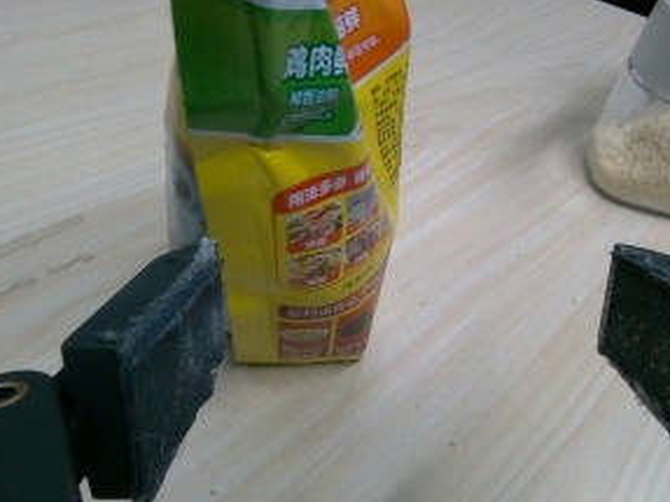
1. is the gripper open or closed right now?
the gripper is open, with its two dark jaws spread apart.
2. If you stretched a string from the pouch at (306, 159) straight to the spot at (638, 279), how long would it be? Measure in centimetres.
7.1 centimetres.
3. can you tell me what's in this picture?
a yellow and green food packet with chinese writing stands on a pale wood-grain table between two dark gripper jaws, with a clear container of pale grains off to the right.
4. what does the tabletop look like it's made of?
pale wood or wood-look laminate
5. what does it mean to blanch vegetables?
boil them briefly, then cool them in ice water
